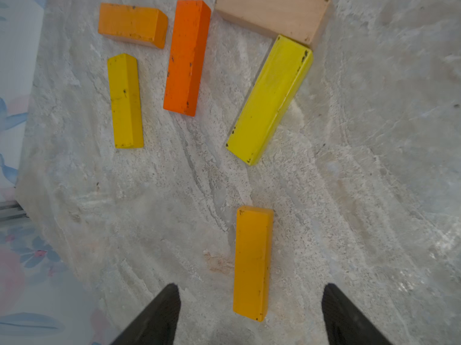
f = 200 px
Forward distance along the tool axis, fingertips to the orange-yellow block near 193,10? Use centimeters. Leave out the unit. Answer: 15.1
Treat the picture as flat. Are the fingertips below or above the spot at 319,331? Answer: Above.
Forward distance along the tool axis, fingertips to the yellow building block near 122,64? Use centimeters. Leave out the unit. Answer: 17.4
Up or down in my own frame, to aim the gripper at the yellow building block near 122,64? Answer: up
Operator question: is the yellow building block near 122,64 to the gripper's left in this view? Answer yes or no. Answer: Yes.
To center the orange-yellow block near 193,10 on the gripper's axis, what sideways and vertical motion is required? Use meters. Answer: left 0.051 / up 0.128
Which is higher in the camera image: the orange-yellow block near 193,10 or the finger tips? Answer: The orange-yellow block near 193,10.
